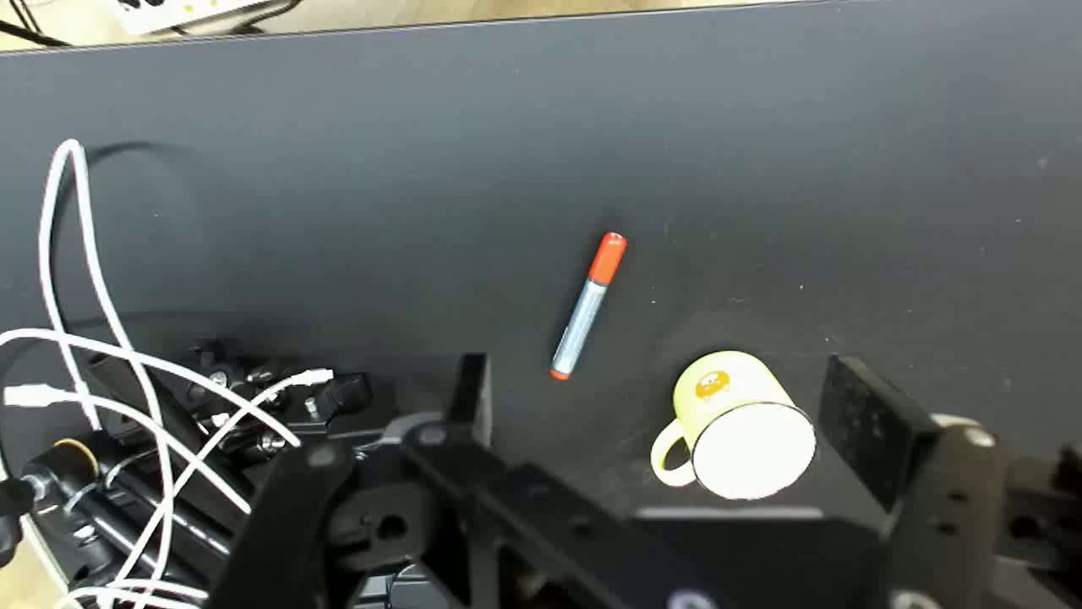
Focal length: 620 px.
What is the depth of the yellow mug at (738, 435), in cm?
49.3
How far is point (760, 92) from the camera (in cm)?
43.5
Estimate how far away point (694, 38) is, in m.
0.416
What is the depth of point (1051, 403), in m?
0.577
